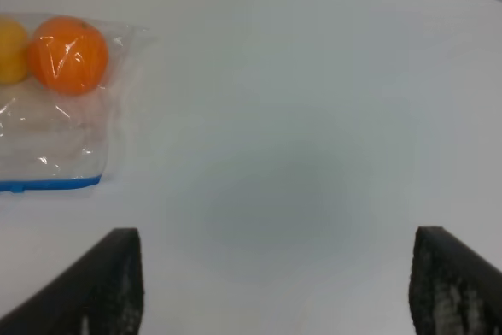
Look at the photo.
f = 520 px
From the camera's view, if a tape measure were pulled out from the blue strip to reach the gripper, which way would it extend, right or left?
right
Pulling the bag at (51, 65) toward the side edge of the photo it's closest to: left or right?
left
To centre the blue strip in the photo, should the camera be panned left or right?
left
